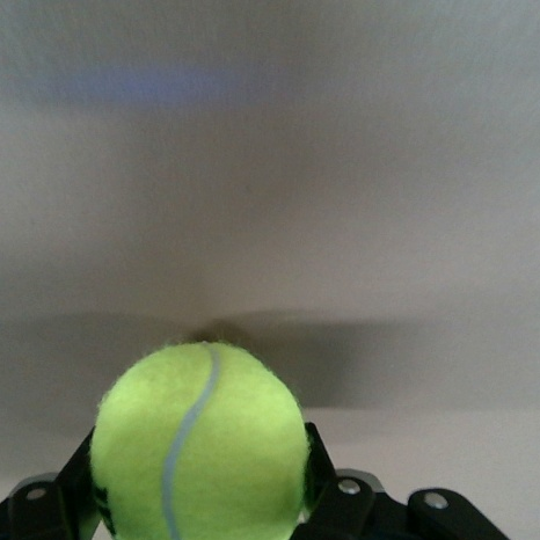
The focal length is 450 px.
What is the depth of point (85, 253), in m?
0.139
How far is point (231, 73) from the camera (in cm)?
10.7
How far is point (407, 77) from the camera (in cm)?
10.4
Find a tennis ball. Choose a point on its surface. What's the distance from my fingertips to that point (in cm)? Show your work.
Where the fingertips would meet: pixel (205, 443), depth: about 16.4 cm
Tennis ball: pixel (199, 445), depth: about 11.5 cm
Ahead = object depth - fingertip depth = 11.5 - 16.4 = -4.9 cm
Right of the fingertips: about 0.2 cm
Down from the fingertips: about -1.7 cm
Distance = sqrt(ahead^2 + right^2 + down^2) = sqrt((-4.9)^2 + 0.2^2 + (-1.7)^2) = 5.2 cm
